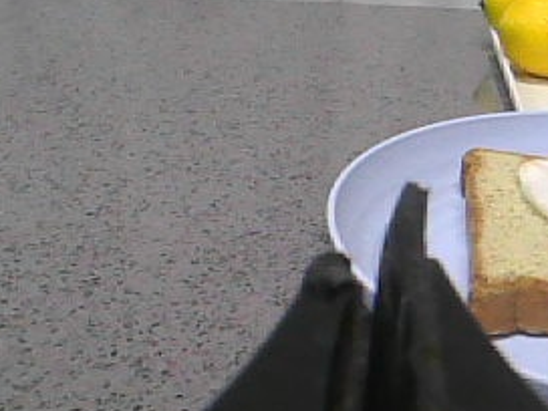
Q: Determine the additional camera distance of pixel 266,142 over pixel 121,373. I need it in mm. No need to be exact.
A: Just about 181 mm.
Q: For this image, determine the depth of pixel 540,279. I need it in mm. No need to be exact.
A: 304 mm from the camera.
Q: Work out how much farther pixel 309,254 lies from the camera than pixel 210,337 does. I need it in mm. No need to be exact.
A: About 52 mm further away.
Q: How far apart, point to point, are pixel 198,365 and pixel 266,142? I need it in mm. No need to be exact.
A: I'd say 195 mm.
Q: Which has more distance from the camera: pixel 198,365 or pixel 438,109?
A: Pixel 438,109, it's more distant.
